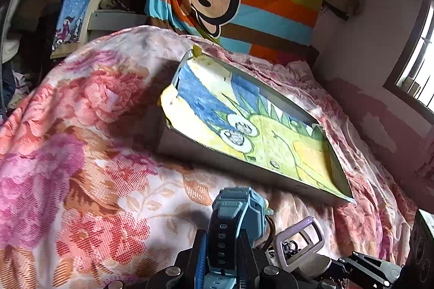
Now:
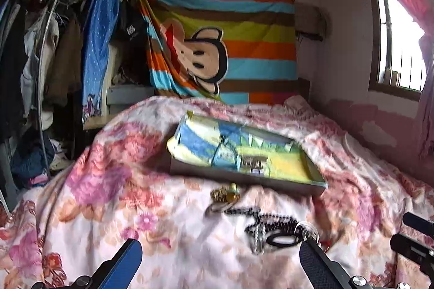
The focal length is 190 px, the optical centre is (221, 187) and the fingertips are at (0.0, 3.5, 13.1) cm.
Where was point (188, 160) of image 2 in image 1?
[191, 131]
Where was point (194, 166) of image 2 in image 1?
[203, 147]
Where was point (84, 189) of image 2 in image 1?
[0, 200]
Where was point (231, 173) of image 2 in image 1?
[255, 167]
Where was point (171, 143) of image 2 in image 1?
[167, 94]
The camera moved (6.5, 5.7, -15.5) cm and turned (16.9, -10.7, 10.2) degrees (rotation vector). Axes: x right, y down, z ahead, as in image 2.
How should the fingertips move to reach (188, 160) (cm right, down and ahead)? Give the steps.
Match in image 1: (191, 131)
Lens distortion: small
Corrected for the turn = (191, 131) rotated by (-16.9, 10.7, -10.2) degrees = (223, 192)
Disparity in x = 223 − 188 = 35 px
Pixels from centre = 223 − 221 = 2 px
Depth = (focal length × move right − pixels from centre × move ahead) ÷ disparity = (190 × 6.5 − 2 × (-15.5)) ÷ 35 = (1235 − (-31)) ÷ 35 = 1266 ÷ 35 = 36.2 cm
Right of the camera = (x − centre x) × depth ÷ focal length = (188 − 221) × 36.2 ÷ 190 = -6.3 cm
Down from the camera = (y − centre y) × depth ÷ focal length = (160 − 187) × 36.2 ÷ 190 = -5.1 cm
From the fingertips = (right, down, depth) − fingertips = (-6.3, -5.1, 36.2) − (0.0, 3.5, 13.1) = (-6.3, -8.6, 23.1) cm
Would the fingertips close on that exact spot? no
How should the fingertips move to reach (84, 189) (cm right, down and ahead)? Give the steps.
Match in image 1: (0, 200)
Lens distortion: too large to triangulate
Estimated depth ≈ 24.1 cm
Right of the camera ≈ -21.2 cm
Down from the camera ≈ 0.4 cm
From the fingertips = (right, down, depth) − fingertips = (-21.2, 0.4, 24.1) − (0.0, 3.5, 13.1) = (-21.2, -3.1, 11.0) cm
Would the fingertips close on that exact spot? no
